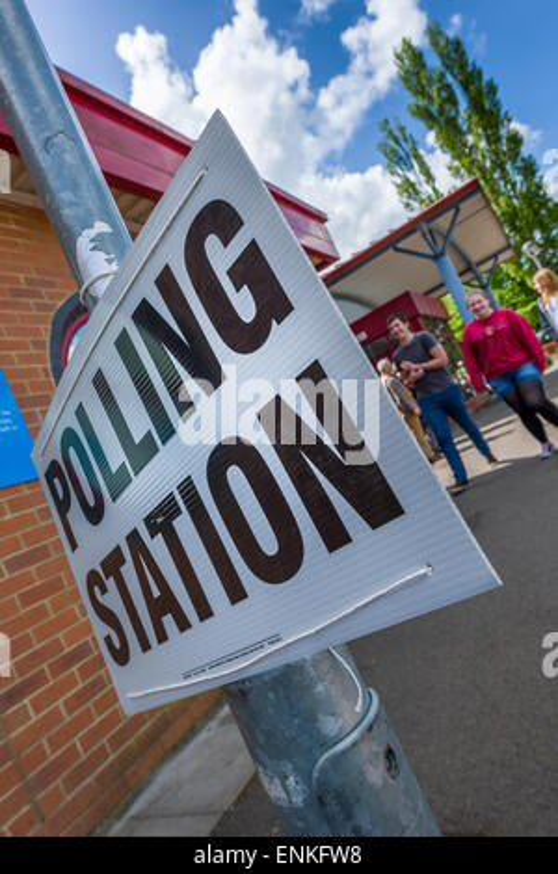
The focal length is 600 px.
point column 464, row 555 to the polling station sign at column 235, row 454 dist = 24.3 cm
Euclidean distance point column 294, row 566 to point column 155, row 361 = 26.5 cm
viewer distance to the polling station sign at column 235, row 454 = 61.5 cm
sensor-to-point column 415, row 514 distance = 52.5 cm
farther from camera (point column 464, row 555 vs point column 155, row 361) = Point column 155, row 361
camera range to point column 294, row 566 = 59.6 cm
